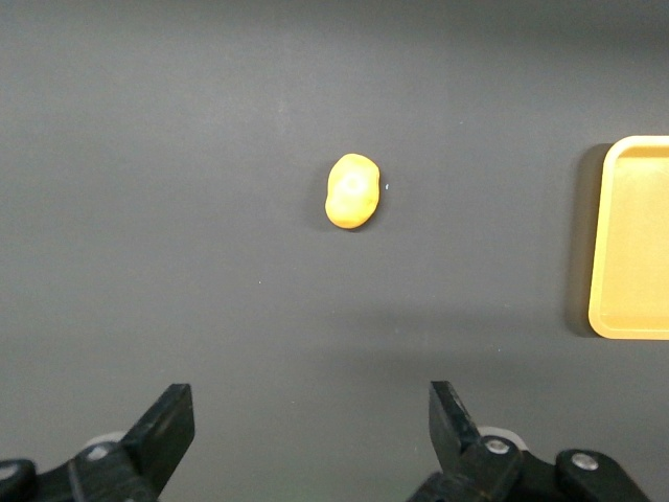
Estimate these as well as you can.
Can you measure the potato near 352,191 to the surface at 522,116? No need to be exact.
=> 25 centimetres
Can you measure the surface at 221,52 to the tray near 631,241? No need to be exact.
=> 60 centimetres
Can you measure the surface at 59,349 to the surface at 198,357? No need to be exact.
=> 21 centimetres
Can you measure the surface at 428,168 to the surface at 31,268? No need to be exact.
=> 57 centimetres
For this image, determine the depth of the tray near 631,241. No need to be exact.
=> 54 centimetres
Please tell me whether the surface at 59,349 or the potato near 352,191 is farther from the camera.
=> the surface at 59,349
